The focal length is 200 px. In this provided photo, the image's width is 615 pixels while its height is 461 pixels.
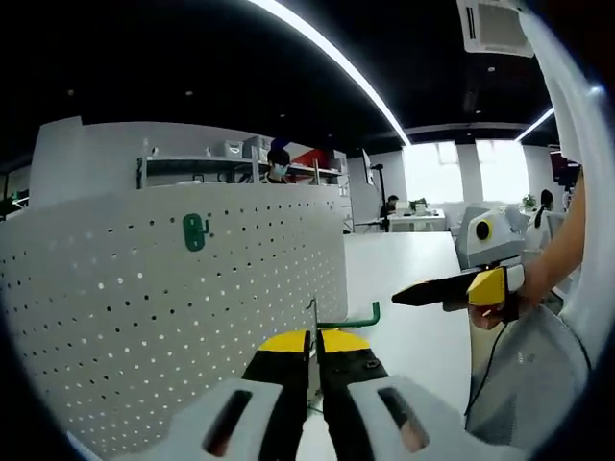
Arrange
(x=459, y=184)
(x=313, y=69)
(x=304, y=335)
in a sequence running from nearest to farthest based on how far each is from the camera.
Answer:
(x=304, y=335) < (x=313, y=69) < (x=459, y=184)

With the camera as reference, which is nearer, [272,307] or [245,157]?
[272,307]

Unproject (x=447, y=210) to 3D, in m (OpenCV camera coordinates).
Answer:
(3.609, -0.628, 4.454)

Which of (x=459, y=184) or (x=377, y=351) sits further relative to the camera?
(x=459, y=184)

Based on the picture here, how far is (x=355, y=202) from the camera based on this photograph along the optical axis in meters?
5.425

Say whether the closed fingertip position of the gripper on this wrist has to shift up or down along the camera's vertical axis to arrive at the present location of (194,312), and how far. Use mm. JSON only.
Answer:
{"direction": "down", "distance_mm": 46}

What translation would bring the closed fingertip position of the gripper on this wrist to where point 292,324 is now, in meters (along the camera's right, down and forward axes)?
(-0.031, 0.119, 0.235)

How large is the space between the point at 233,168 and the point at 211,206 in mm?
2899

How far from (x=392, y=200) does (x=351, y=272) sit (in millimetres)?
4097

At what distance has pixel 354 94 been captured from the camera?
2.767m

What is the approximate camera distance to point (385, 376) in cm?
5.5

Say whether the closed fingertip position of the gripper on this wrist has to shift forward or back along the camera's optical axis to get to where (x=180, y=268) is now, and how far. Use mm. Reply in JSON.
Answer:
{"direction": "forward", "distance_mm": 75}

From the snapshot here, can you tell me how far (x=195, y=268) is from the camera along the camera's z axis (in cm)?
21.6

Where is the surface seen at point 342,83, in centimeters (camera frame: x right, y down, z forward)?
(48.9, -228.8, 241.9)

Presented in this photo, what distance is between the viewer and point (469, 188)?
412.5 cm

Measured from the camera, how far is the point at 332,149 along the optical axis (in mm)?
4989

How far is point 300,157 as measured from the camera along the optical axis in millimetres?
4128

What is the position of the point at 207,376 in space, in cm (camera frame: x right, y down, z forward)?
(-14.6, 20.1, 20.7)

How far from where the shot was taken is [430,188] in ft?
15.246

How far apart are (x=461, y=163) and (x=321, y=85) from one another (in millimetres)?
4306

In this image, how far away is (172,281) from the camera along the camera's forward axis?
7.47 inches

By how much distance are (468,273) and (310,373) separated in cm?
34.6

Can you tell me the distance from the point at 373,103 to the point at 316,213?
3143 millimetres

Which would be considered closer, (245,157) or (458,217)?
(245,157)

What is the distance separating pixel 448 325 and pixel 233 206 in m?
0.566

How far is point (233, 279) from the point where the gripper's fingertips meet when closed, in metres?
0.171

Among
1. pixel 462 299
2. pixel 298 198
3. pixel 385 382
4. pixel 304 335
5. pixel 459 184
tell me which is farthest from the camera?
pixel 459 184
